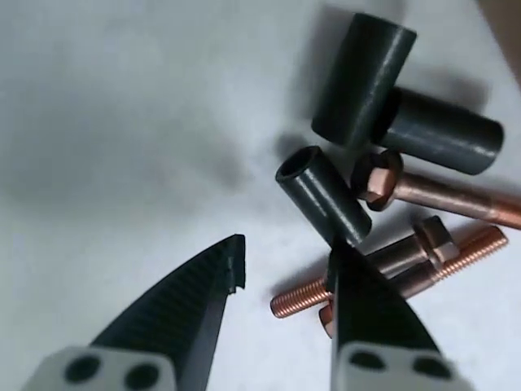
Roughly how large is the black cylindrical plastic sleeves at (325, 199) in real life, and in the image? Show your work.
Physical size ≈ 3.9 cm
Endpoints: (291, 156), (360, 242)
Size in the image = sqrt((360 - 291)^2 + (242 - 156)^2) = 110 px
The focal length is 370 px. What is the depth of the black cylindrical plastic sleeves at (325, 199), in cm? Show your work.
Distance from the camera = focal length * physical size / size in the image = 370 * 3.9 / 110 = 13.1 cm
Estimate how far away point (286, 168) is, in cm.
12.6
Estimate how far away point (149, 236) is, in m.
0.143
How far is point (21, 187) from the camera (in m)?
0.136
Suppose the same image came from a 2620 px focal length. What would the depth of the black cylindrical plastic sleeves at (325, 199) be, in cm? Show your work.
Distance from the camera = focal length * physical size / size in the image = 2620 * 3.9 / 110 = 92.9 cm
